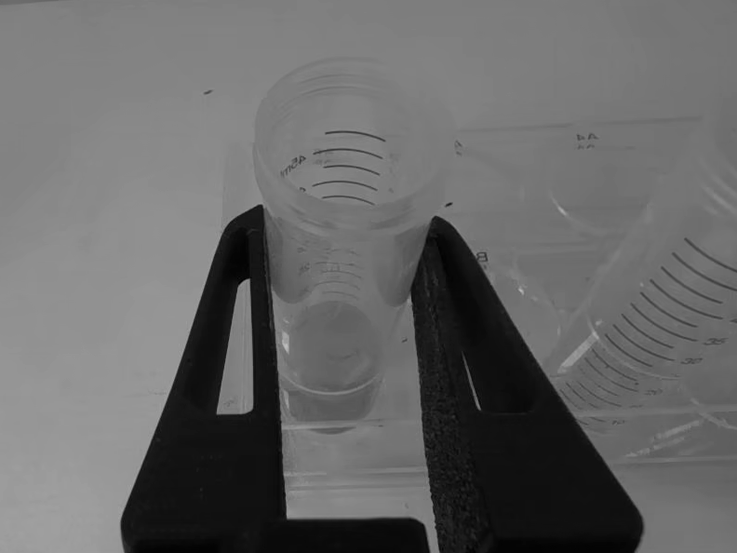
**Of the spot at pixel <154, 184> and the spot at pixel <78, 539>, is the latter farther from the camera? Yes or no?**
No

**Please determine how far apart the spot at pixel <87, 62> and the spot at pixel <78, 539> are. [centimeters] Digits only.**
22.0

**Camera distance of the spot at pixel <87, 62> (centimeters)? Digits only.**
28.1

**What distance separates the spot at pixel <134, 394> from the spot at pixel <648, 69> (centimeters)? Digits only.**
26.8

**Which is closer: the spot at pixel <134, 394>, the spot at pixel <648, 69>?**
spot at pixel <134, 394>

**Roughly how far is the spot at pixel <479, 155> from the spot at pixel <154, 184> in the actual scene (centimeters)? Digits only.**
14.0

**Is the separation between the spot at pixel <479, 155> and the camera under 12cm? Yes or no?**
No

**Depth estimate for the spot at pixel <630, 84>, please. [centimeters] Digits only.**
28.7

